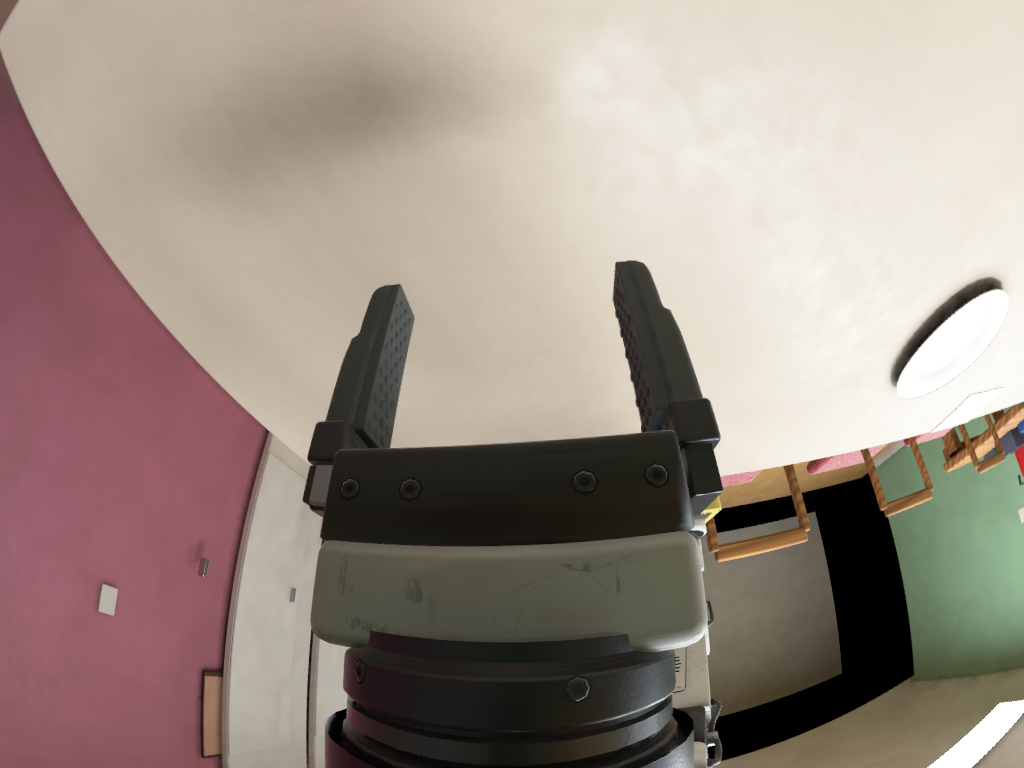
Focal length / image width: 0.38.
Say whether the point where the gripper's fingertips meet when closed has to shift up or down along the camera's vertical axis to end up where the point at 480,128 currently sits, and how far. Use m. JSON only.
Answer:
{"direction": "up", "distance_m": 0.110}

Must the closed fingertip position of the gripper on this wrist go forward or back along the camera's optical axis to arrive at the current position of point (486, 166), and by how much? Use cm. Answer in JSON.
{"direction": "forward", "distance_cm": 7.9}

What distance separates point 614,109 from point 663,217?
82 mm

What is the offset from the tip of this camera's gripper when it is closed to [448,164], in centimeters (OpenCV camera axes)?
(-3.6, -9.7, 7.7)

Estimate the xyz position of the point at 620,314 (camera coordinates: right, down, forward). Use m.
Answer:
(0.033, -0.021, 0.117)

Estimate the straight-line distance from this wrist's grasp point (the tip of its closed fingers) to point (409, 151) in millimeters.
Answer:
136

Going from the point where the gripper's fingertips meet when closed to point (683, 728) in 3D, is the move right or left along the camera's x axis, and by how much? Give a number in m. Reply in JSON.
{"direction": "right", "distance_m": 0.035}

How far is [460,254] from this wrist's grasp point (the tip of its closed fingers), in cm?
14.8

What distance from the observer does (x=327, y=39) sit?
13.2 cm

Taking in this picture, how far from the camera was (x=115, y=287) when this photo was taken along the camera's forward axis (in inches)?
42.81

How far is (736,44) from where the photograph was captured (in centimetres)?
13.0

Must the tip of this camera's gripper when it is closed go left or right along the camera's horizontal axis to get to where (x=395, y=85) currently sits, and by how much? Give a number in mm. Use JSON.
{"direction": "left", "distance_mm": 61}

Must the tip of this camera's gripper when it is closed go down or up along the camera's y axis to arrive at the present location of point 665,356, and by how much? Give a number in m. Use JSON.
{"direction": "down", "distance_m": 0.024}

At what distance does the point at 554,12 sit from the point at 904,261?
367mm

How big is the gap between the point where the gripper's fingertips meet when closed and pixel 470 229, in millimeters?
137

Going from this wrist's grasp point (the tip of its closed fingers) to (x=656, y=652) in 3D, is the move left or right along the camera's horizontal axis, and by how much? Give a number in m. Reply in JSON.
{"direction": "right", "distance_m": 0.024}

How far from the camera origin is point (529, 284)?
28.1cm

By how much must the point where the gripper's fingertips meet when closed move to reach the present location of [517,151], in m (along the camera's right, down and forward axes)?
(0.004, -0.101, 0.071)

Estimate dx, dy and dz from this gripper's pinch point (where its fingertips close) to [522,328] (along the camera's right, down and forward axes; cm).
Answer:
(1.0, -1.4, 19.3)

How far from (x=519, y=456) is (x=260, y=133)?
0.246m
